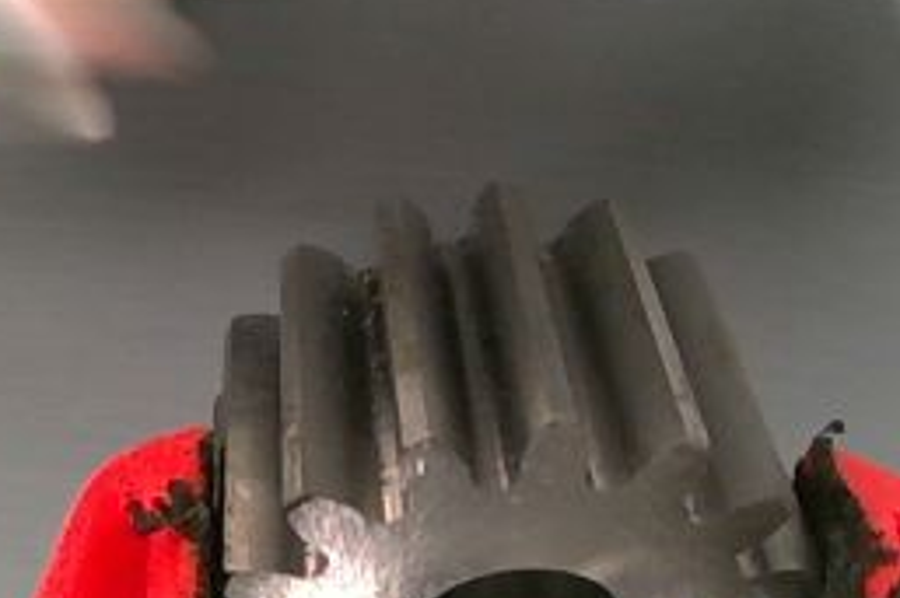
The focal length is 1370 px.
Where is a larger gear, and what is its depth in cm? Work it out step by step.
Position in the image: (520, 529)
Endpoints: (224, 507), (788, 489)
Apparent span = √((788 - 224)² + (507 - 489)²) = 564 px
Real span ≈ 3.5 cm
Distance from the camera = focal length × real span / apparent span = 1370 × 3.5 / 564 = 8.5 cm
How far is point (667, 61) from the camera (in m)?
0.143
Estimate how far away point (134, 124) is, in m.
0.141
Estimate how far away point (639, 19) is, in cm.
14.0
